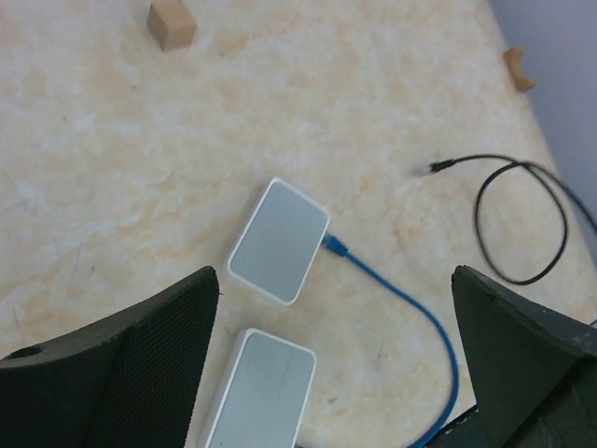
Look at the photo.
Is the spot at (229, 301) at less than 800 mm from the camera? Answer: Yes
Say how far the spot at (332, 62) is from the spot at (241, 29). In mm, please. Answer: Straight line: 114 mm.
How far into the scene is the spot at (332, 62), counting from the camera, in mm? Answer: It's 489 mm away.
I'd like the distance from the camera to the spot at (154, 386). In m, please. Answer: I'd say 0.098 m.
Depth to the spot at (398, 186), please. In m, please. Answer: Roughly 0.481 m from the viewpoint.
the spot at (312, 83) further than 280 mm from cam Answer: Yes
